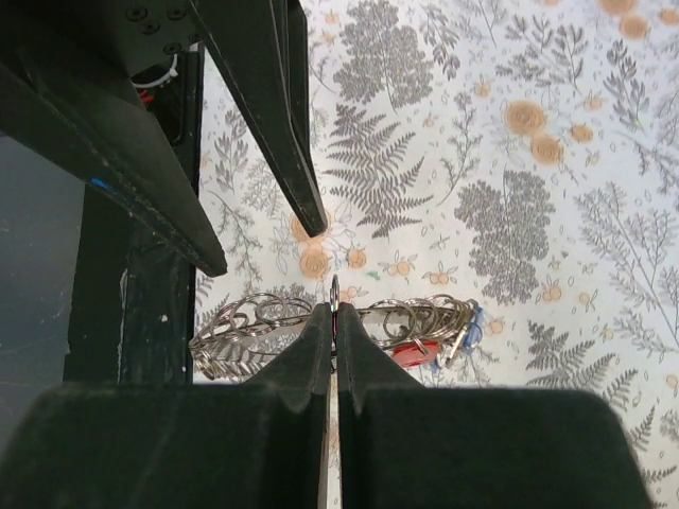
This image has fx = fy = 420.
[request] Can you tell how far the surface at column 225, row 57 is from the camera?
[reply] Approx. 9.7 centimetres.
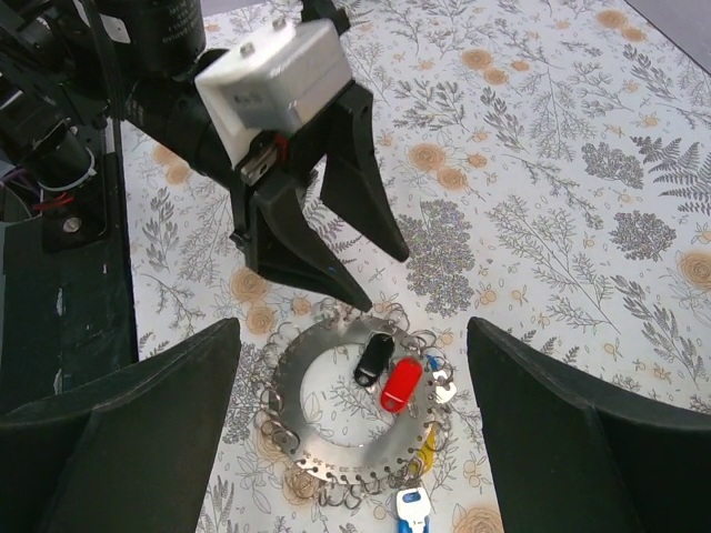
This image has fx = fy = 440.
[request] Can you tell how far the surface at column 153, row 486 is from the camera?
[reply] Approx. 8.7 centimetres.
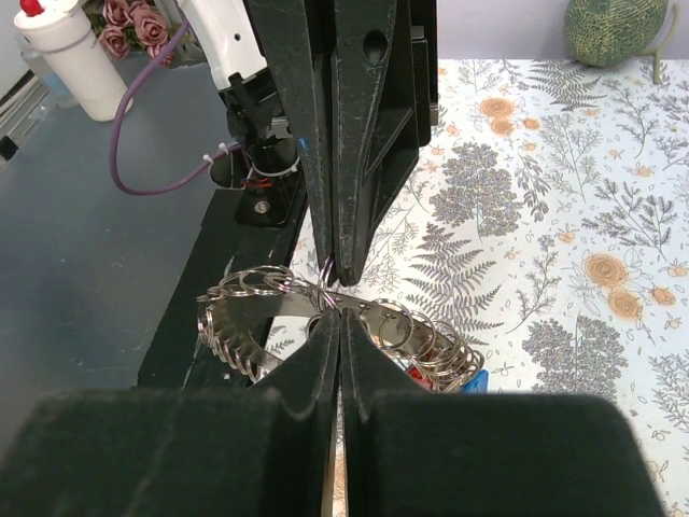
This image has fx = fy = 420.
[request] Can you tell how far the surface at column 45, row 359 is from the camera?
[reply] Approx. 45.9 centimetres.
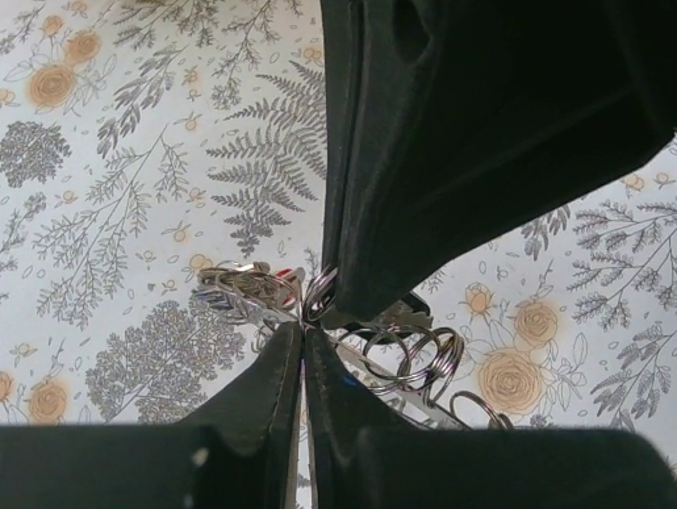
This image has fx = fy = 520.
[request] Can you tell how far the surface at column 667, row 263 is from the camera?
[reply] Approx. 34.4 centimetres.
